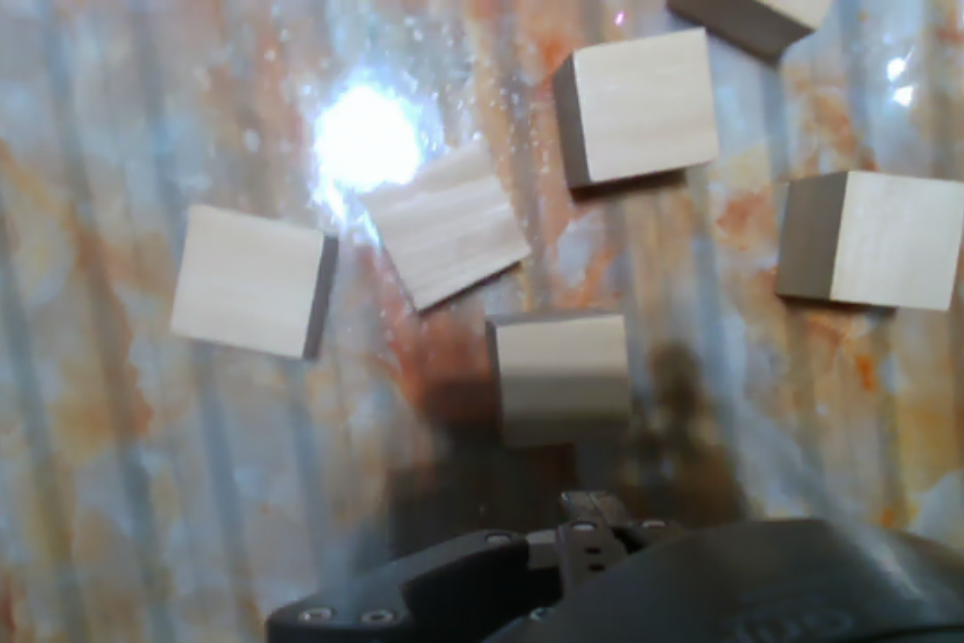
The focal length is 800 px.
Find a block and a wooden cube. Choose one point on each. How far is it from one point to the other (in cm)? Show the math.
Block: pixel (873, 224), depth ≈ 37.9 cm
Wooden cube: pixel (631, 86), depth ≈ 36.6 cm
Gap in the image plane ≈ 13.1 cm
Depth gap = 37.9 - 36.6 = 1.3 cm
Distance = √(gap in the image plane² + depth gap²) = √(13.1² + 1.3²) = 13.2 cm
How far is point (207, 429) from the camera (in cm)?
42.8
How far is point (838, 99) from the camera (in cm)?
43.0
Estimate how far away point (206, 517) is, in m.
0.431
